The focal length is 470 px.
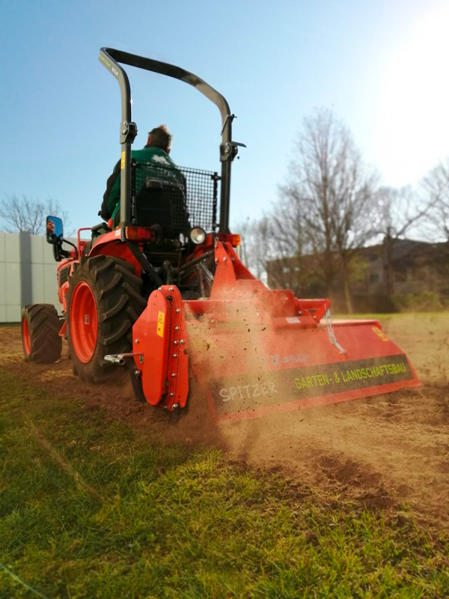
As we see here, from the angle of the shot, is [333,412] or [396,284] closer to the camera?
[333,412]

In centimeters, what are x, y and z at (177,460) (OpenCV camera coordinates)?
(-27, 93, 273)

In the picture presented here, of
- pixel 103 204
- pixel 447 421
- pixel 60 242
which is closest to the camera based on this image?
pixel 447 421

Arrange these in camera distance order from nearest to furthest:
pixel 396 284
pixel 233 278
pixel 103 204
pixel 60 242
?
pixel 233 278
pixel 103 204
pixel 60 242
pixel 396 284

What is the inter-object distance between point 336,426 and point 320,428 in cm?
12

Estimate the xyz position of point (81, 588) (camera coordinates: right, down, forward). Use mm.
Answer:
(-507, 1024, 1674)

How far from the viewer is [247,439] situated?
9.93 ft

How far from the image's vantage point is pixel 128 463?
267 centimetres

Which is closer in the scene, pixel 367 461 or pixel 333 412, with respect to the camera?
pixel 367 461

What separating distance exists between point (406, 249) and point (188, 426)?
30.3 m

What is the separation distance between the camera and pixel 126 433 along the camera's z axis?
10.5ft

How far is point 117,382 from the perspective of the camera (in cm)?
408

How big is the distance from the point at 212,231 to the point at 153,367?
6.17 ft

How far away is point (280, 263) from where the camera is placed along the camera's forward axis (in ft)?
85.7

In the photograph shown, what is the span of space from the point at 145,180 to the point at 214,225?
2.69 ft

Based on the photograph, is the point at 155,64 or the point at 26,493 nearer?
the point at 26,493

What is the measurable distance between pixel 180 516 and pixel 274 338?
1823 mm

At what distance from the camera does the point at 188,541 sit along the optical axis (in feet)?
6.32

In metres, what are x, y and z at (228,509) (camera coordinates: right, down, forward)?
(0.02, 0.97, 2.19)

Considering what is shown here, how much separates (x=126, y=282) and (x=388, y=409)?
230cm

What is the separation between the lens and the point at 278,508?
2.18 metres

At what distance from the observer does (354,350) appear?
164 inches

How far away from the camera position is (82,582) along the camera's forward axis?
1.70 metres
